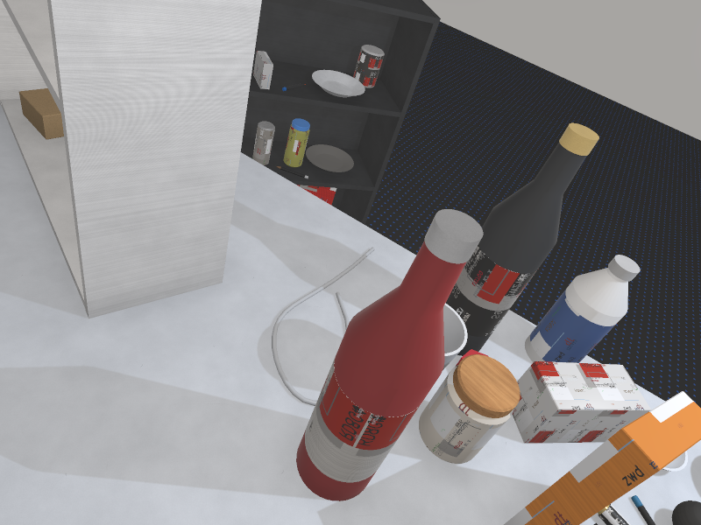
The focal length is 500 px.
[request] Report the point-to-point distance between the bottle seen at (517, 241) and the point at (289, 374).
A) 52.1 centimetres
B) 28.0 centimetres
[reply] B
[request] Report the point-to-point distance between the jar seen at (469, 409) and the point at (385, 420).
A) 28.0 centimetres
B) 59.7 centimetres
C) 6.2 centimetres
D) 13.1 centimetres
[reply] D
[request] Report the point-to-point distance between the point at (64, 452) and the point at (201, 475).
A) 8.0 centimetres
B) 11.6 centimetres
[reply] B
